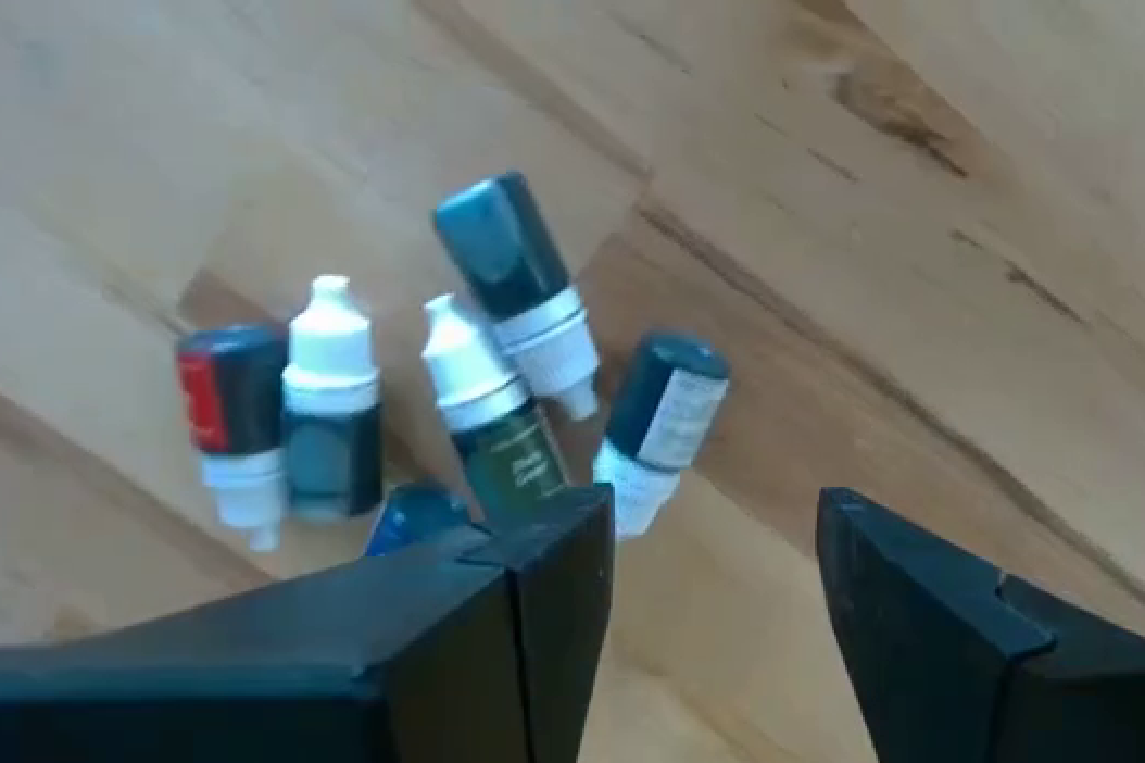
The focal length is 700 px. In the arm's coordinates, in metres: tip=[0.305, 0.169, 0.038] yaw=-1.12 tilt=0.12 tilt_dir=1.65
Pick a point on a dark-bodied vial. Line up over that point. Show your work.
Dark-bodied vial: pixel (518, 261)
Where the gripper would land: (731, 409)
Error right in the image ≈ -0.039 m
Error up in the image ≈ 0.033 m
Image right, in the arm's axes = (cos(yaw), sin(yaw)) = (cos(-1.12), sin(-1.12)) = (0.436, -0.900)
Image up, in the arm's axes = (-sin(yaw), cos(yaw)) = (0.900, 0.436)
Move = error right × image right + error up × image up = -0.039 × (0.436, -0.900) + 0.033 × (0.900, 0.436) = (0.013, 0.049) m
Goal = tip + move = (0.305, 0.169) + (0.013, 0.049) = (0.318, 0.218) m
Length of the move = √(0.013² + 0.049²) = 0.051 m
Lined up already (within 0.02 m)? 0.051 ≥ 0.02, so no
